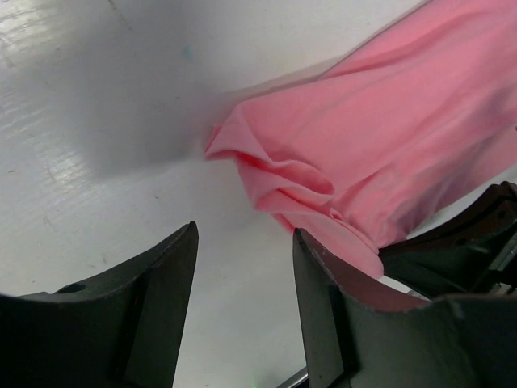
forward distance from the fingertips along the gripper's axis to the pink fabric at pixel (352,155): 9 cm.
the pink fabric at pixel (352,155) side relative to gripper (left/right): Right.
